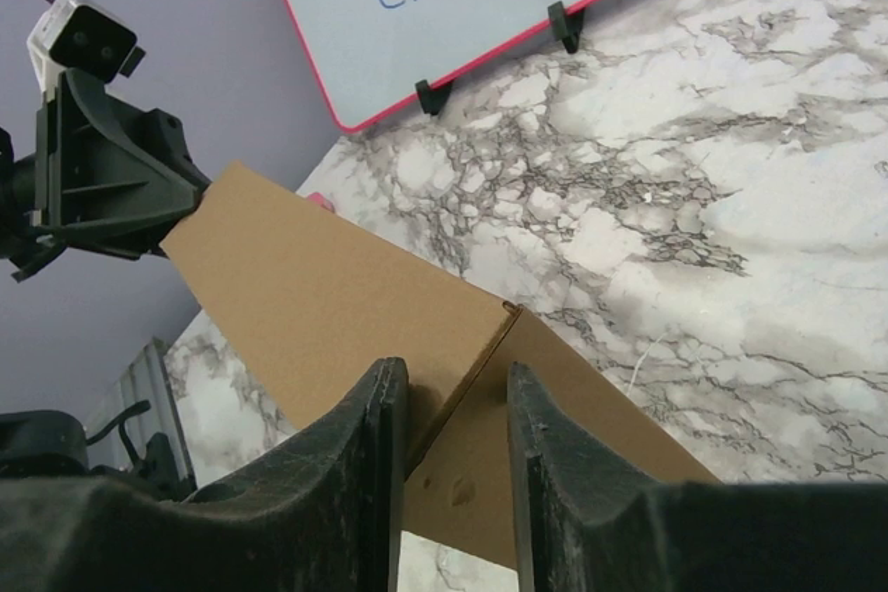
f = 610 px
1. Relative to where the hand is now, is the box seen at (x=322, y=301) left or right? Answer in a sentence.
The lateral correction needed for the box is to the left.
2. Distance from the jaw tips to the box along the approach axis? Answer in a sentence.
To be level with the box, the gripper must still advance 0.044 m.
